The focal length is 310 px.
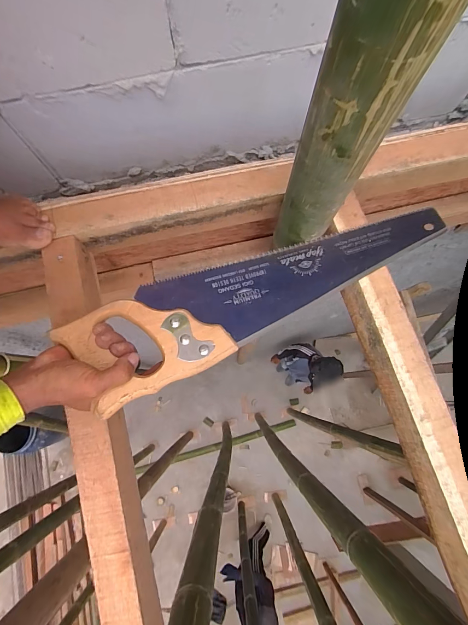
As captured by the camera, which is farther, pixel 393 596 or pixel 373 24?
pixel 393 596

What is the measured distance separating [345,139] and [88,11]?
36.1cm

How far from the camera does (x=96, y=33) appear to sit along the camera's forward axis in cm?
39.3

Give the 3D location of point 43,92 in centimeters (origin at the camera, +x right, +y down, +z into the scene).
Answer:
(-27.5, -31.8, 44.7)

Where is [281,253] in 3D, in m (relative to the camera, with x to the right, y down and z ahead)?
(0.066, -0.081, 0.425)

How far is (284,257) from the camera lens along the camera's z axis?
16.69 inches

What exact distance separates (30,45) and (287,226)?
0.397 m

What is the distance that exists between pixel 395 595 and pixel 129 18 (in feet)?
3.230

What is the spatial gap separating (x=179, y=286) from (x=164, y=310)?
0.040 m

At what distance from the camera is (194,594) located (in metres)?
0.634

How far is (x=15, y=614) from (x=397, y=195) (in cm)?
130.8

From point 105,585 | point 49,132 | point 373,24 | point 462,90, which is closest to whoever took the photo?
point 373,24

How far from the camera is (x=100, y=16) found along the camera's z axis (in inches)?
14.84

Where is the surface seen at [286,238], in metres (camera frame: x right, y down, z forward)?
(0.076, -0.106, 0.447)

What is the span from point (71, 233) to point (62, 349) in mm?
190

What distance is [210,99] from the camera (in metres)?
0.519

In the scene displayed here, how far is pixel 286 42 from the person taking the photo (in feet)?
1.517

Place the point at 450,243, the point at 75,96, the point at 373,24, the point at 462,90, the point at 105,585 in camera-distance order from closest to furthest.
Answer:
1. the point at 373,24
2. the point at 105,585
3. the point at 75,96
4. the point at 462,90
5. the point at 450,243

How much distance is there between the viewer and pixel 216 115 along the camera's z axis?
1.805 feet

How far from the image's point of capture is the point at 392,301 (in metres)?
0.425

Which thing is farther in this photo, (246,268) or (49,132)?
(49,132)

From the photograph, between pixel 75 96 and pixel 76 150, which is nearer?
pixel 75 96

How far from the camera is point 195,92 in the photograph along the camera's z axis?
502 mm
